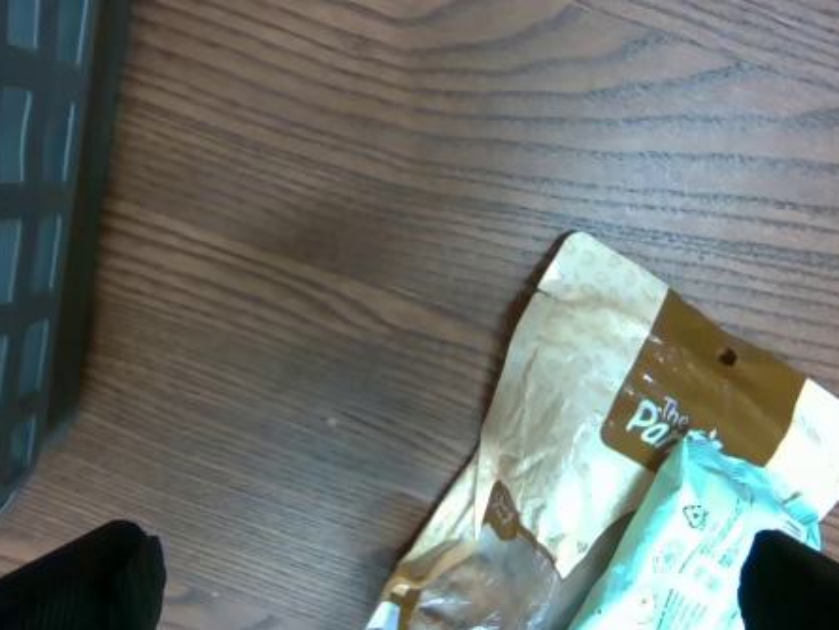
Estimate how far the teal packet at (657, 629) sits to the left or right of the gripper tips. 76 mm to the right
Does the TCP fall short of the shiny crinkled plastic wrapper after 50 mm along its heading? yes
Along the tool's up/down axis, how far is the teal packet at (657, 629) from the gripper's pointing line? 113 mm down
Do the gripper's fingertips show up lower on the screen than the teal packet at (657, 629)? no
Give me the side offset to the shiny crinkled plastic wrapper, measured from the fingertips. 66 mm to the right
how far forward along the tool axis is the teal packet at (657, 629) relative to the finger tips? approximately 77 mm
